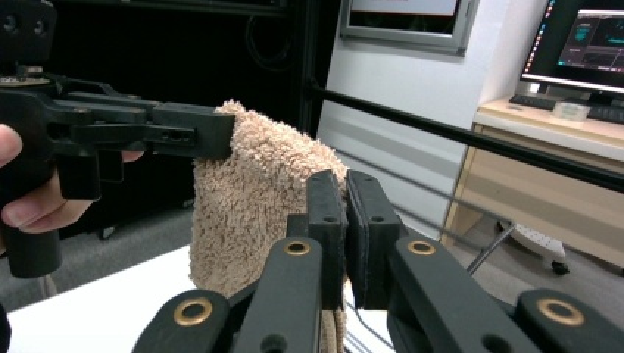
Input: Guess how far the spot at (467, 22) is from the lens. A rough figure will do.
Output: ~117 cm
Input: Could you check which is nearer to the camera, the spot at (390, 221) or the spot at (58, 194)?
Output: The spot at (390, 221)
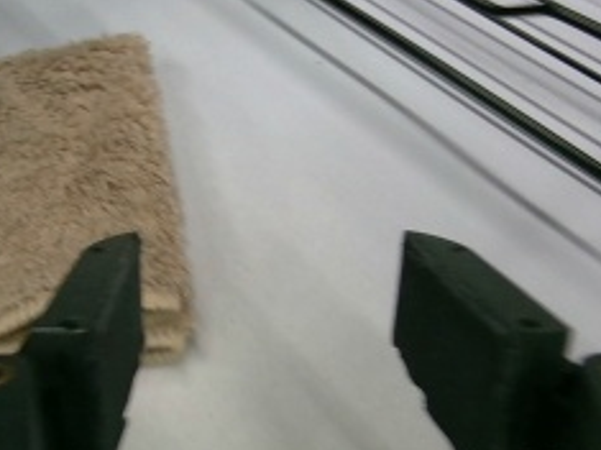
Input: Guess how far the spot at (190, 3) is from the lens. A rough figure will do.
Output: ~25 cm
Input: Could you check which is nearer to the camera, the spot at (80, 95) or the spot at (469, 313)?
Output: The spot at (469, 313)
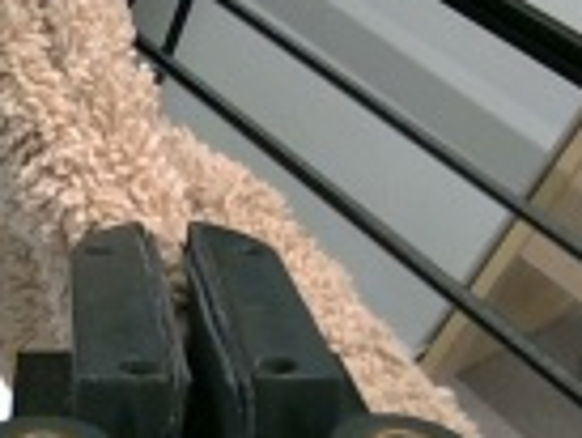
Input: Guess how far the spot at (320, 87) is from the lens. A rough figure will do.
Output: ~161 cm
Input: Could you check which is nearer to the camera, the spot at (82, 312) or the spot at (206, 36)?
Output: The spot at (82, 312)
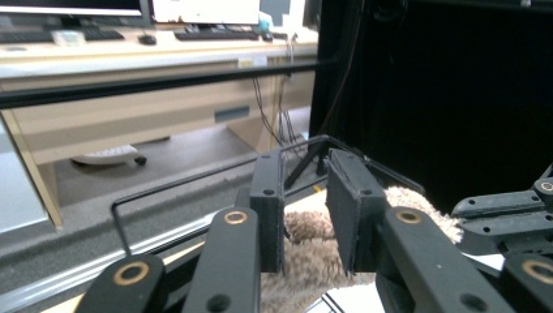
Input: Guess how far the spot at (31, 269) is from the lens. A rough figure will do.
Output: ~109 cm
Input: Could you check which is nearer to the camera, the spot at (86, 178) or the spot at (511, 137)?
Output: The spot at (511, 137)
